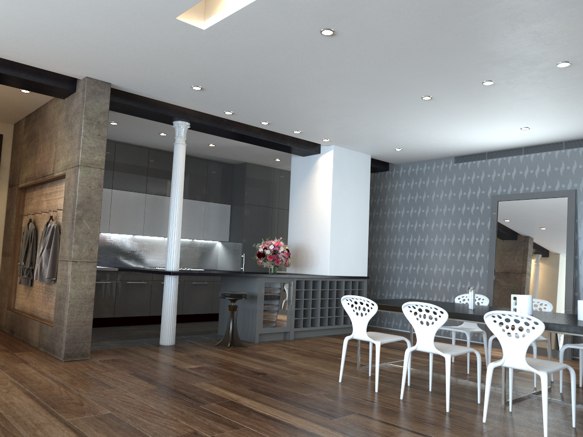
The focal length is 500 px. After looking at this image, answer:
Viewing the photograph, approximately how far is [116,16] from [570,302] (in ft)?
21.0

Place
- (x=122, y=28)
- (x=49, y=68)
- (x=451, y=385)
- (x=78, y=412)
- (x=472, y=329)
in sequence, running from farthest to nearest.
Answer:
1. (x=472, y=329)
2. (x=49, y=68)
3. (x=451, y=385)
4. (x=122, y=28)
5. (x=78, y=412)

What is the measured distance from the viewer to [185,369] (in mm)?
5040

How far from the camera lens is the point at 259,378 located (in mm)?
4811

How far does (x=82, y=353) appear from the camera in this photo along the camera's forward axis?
5.27 meters

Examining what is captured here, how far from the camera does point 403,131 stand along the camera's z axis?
704 cm

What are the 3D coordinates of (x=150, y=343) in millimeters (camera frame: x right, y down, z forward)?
(-1796, 1600, 6436)

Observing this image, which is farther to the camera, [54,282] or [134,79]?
[54,282]

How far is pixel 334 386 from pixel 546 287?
13.1 ft

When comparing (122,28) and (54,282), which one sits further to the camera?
(54,282)

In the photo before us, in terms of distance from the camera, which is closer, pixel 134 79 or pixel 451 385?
pixel 451 385

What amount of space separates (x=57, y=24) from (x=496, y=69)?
12.8 ft

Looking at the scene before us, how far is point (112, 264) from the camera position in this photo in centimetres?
863

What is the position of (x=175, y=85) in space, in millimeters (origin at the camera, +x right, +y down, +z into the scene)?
(-1283, -1465, 5564)

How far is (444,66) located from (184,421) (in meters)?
3.77

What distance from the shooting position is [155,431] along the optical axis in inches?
126

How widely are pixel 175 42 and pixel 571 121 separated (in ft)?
15.8

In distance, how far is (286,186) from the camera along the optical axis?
406 inches

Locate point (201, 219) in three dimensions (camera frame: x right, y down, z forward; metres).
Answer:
(-1.68, 0.03, 9.42)

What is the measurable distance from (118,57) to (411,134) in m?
4.10

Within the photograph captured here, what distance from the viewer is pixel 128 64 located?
4998 millimetres

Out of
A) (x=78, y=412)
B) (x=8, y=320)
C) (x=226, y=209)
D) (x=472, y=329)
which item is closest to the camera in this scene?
(x=78, y=412)

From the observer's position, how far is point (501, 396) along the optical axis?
4.24 meters
